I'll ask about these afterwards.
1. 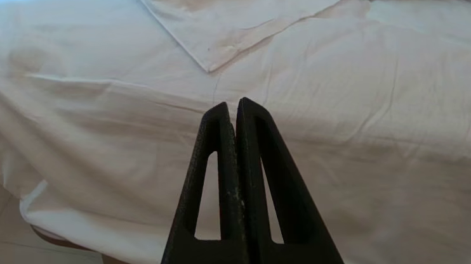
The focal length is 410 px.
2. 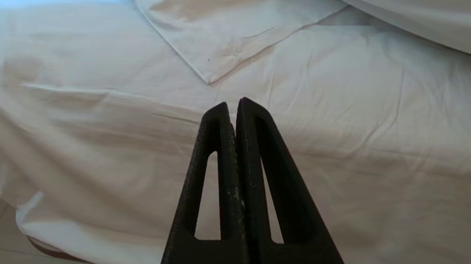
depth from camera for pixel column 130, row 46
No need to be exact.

about 0.47 m

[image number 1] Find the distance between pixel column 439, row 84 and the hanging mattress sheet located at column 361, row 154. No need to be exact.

about 0.11 m

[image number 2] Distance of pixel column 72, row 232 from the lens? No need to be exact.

about 0.54 m

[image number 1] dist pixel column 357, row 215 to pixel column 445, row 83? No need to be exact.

about 0.18 m

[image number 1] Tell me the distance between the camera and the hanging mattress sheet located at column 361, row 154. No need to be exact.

about 0.46 m

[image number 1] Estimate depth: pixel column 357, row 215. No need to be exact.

about 0.50 m

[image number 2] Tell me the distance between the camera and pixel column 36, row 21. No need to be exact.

about 0.48 m

